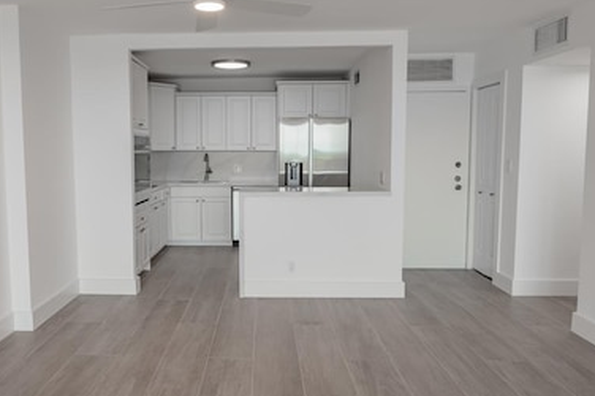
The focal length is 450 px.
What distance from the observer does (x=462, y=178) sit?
18.3 ft

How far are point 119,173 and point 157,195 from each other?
64.5 inches

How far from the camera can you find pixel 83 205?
431 centimetres

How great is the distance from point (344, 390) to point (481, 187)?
3.40m

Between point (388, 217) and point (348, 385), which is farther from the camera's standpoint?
point (388, 217)

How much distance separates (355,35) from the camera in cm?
430

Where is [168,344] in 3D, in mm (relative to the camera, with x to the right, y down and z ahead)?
(-970, 1084, 3313)

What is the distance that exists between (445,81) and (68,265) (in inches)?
178

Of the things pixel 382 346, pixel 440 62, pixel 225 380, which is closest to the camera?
pixel 225 380

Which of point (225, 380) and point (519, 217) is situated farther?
point (519, 217)

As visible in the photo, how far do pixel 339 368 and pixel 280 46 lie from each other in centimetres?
284

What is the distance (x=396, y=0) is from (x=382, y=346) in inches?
99.7

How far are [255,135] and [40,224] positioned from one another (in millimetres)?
3777

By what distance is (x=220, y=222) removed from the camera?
6.72 metres

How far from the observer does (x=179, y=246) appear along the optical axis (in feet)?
21.9

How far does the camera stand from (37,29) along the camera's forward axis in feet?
11.5

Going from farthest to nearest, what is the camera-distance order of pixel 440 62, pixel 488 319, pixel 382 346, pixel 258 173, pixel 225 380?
1. pixel 258 173
2. pixel 440 62
3. pixel 488 319
4. pixel 382 346
5. pixel 225 380

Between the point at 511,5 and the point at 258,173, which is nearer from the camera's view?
the point at 511,5

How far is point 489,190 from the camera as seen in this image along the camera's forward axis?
17.1ft

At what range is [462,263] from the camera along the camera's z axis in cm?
571

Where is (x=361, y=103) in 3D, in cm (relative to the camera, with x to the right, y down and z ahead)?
(76, -117, 571)

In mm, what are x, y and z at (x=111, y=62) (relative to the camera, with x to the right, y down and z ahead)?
(-1805, -1307, 4176)

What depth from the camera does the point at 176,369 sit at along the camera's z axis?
2.93 meters
